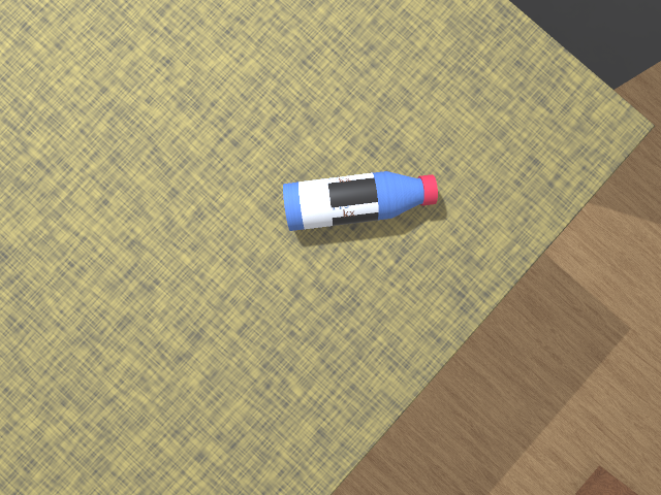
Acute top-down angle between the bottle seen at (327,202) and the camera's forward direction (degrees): 82
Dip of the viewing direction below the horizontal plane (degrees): 88
